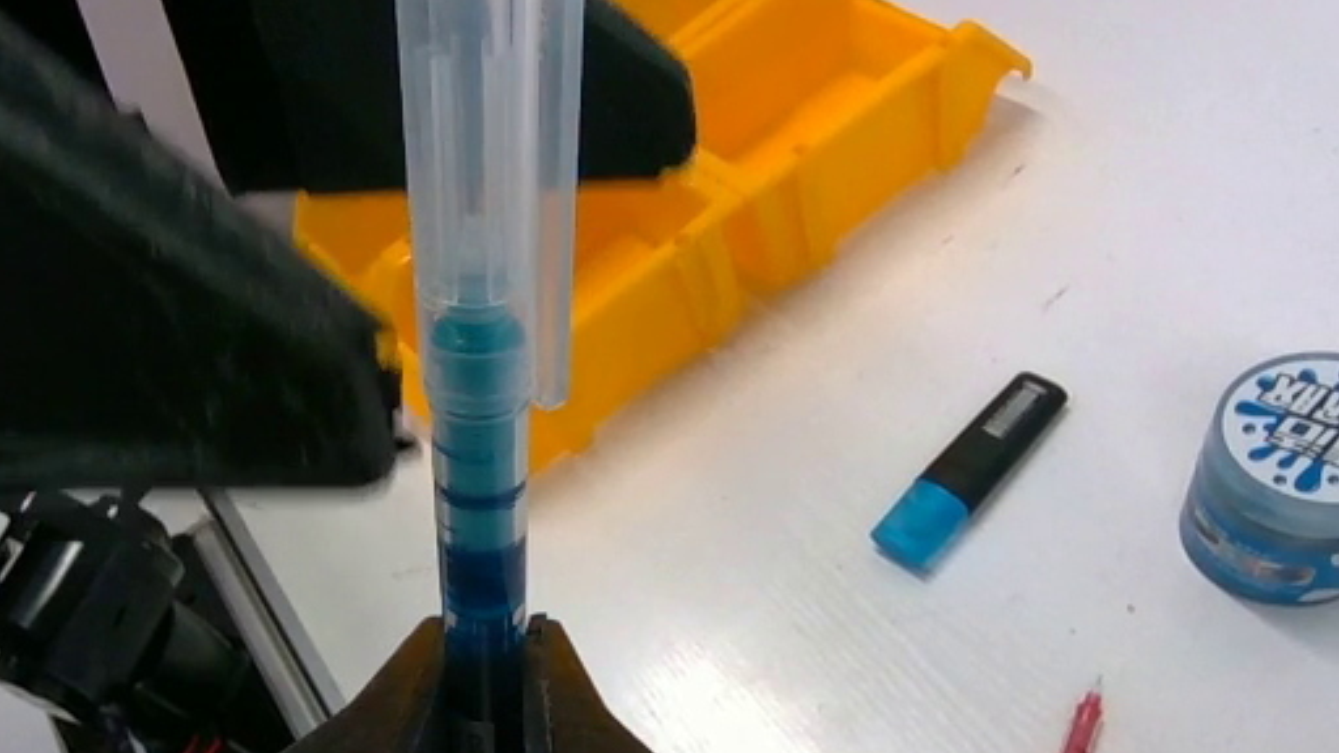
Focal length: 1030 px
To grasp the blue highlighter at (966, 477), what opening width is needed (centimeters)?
3 centimeters.
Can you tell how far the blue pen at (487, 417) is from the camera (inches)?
4 inches.
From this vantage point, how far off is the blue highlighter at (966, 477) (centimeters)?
43 centimeters.
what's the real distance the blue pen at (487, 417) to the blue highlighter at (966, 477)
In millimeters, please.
381 millimeters.
